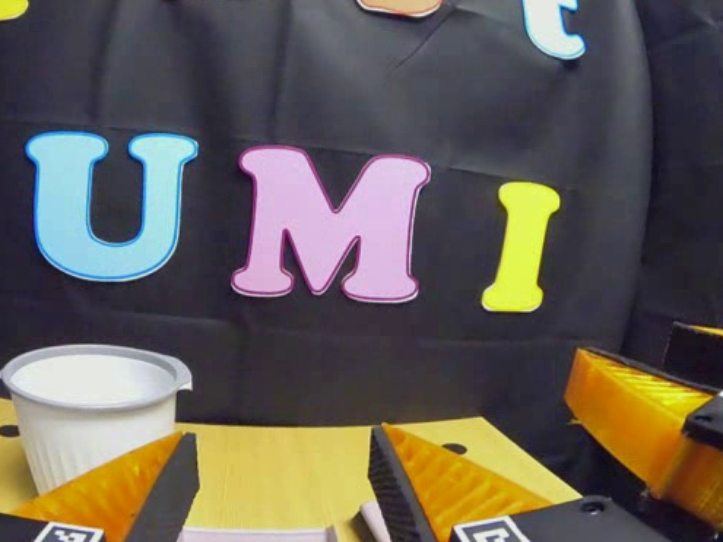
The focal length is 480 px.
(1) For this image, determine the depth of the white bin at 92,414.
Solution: I'd estimate 29.4 cm.
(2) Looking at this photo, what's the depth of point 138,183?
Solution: Looks like 58.8 cm.
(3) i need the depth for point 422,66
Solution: Estimated at 68.1 cm.
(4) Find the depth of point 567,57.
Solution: I'd estimate 74.7 cm.
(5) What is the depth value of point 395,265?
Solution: It's about 69.7 cm away.
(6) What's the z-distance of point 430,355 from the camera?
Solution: Depth: 74.0 cm.
